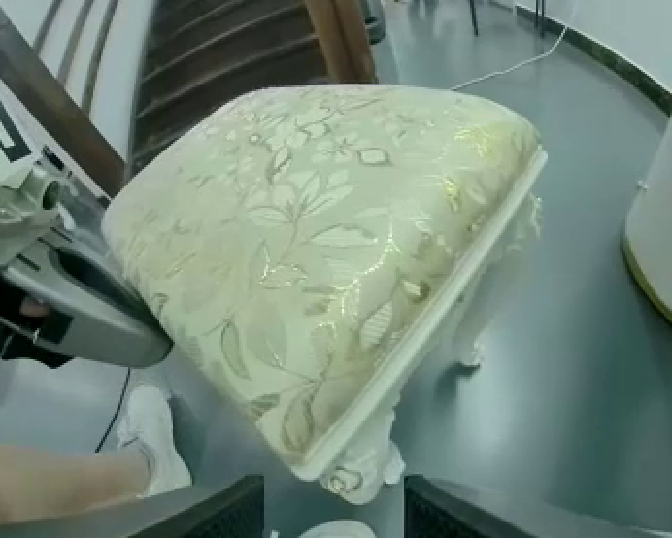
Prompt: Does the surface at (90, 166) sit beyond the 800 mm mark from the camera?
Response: yes

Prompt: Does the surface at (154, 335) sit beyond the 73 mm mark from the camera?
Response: yes

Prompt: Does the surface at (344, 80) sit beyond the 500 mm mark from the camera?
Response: yes

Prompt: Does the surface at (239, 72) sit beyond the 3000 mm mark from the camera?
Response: no

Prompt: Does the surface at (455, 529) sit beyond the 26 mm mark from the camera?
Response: yes

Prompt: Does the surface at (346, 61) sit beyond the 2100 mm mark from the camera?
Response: no

